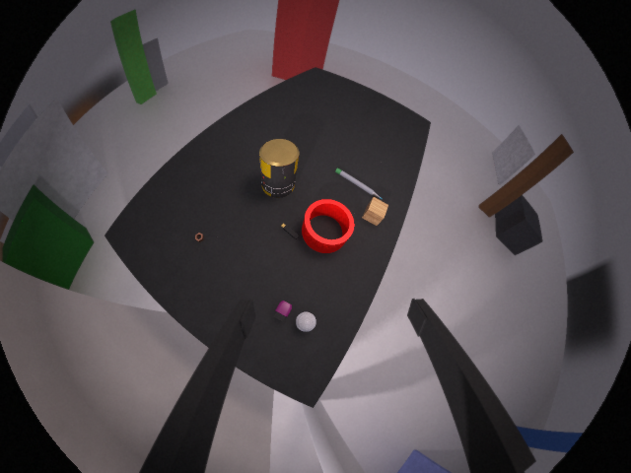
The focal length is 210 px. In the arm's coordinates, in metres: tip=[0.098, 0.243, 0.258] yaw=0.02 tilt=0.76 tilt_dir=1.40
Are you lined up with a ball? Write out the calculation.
Ball: at (306, 321)
Spot straight below the gripper: (300, 316)
Gap right in the picture: about 0.010 m
Gap up in the picture: about -0.008 m
Picture right, in the arm's axes = (cos(yaw), sin(yaw)) = (cos(0.02), sin(0.02)) = (1.000, 0.020)
Picture up, in the arm's axes = (-sin(yaw), cos(yaw)) = (-0.020, 1.000)
Move = gap right * picture right + gap up * picture up = 0.010 * (1.000, 0.020) + (-0.008) * (-0.020, 1.000) = (0.010, -0.008) m
Target = tip + move = (0.098, 0.243) + (0.010, -0.008) = (0.108, 0.235) m
Distance to move = sqrt(0.010^2 + (-0.008)^2) = 0.013 m
Lined up (within 0.02 m)? 0.013 < 0.02, so yes
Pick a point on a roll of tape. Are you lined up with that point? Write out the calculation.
Roll of tape: at (333, 213)
Spot straight below the gripper: (300, 316)
Gap right in the picture: about 0.064 m
Gap up in the picture: about 0.207 m
Picture right, in the arm's axes = (cos(yaw), sin(yaw)) = (cos(0.02), sin(0.02)) = (1.000, 0.020)
Picture up, in the arm's axes = (-sin(yaw), cos(yaw)) = (-0.020, 1.000)
Move = gap right * picture right + gap up * picture up = 0.064 * (1.000, 0.020) + 0.207 * (-0.020, 1.000) = (0.060, 0.208) m
Target = tip + move = (0.098, 0.243) + (0.060, 0.208) = (0.158, 0.451) m
Distance to move = sqrt(0.060^2 + 0.208^2) = 0.216 m
Lined up (within 0.02 m)? 0.216 >= 0.02, so no
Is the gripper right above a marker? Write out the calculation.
Marker: at (357, 182)
Spot straight below the gripper: (300, 316)
Gap right in the picture: about 0.128 m
Gap up in the picture: about 0.303 m
Picture right, in the arm's axes = (cos(yaw), sin(yaw)) = (cos(0.02), sin(0.02)) = (1.000, 0.020)
Picture up, in the arm's axes = (-sin(yaw), cos(yaw)) = (-0.020, 1.000)
Move = gap right * picture right + gap up * picture up = 0.128 * (1.000, 0.020) + 0.303 * (-0.020, 1.000) = (0.122, 0.306) m
Target = tip + move = (0.098, 0.243) + (0.122, 0.306) = (0.220, 0.549) m
Distance to move = sqrt(0.122^2 + 0.306^2) = 0.329 m
Lined up (within 0.02 m)? 0.329 >= 0.02, so no
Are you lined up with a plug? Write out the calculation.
Plug: at (282, 310)
Spot straight below the gripper: (300, 316)
Gap right in the picture: about -0.029 m
Gap up in the picture: about 0.010 m
Picture right, in the arm's axes = (cos(yaw), sin(yaw)) = (cos(0.02), sin(0.02)) = (1.000, 0.020)
Picture up, in the arm's axes = (-sin(yaw), cos(yaw)) = (-0.020, 1.000)
Move = gap right * picture right + gap up * picture up = -0.029 * (1.000, 0.020) + 0.010 * (-0.020, 1.000) = (-0.029, 0.009) m
Target = tip + move = (0.098, 0.243) + (-0.029, 0.009) = (0.069, 0.252) m
Distance to move = sqrt((-0.029)^2 + 0.009^2) = 0.030 m
Lined up (within 0.02 m)? 0.030 >= 0.02, so no
